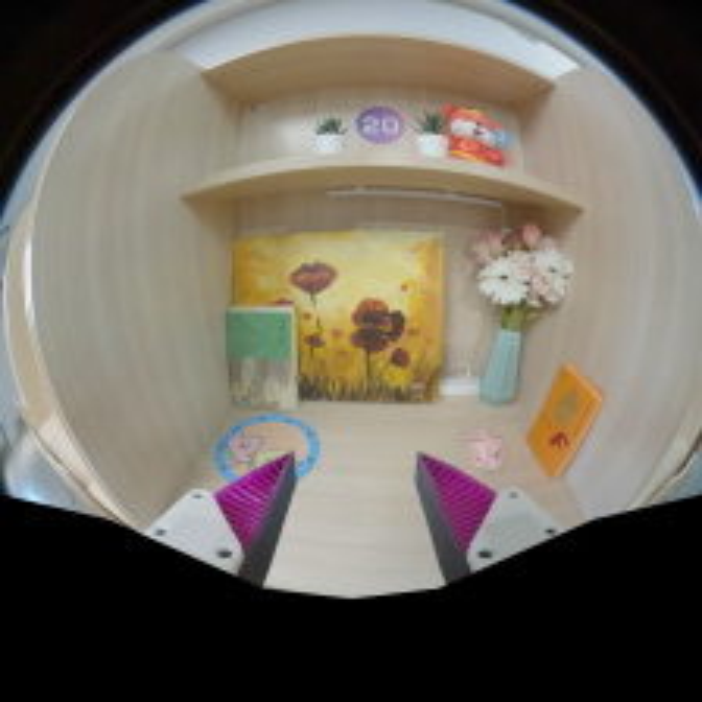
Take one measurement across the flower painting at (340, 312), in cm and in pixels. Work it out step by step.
Actual size ≈ 38.5 cm
Opposite edges: (340, 233), (340, 399)
Size in the image = 399 − 233 = 166 px
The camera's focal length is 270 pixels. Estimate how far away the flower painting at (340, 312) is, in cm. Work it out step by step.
Distance from the camera = focal length × actual size ÷ size in the image = 270 × 38.5 ÷ 166 = 62.6 cm
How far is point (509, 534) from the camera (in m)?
0.06
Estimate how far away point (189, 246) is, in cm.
42.5
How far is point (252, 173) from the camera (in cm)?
34.0
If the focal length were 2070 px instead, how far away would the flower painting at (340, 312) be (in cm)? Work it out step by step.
Distance from the camera = focal length × actual size ÷ size in the image = 2070 × 38.5 ÷ 166 = 480.1 cm
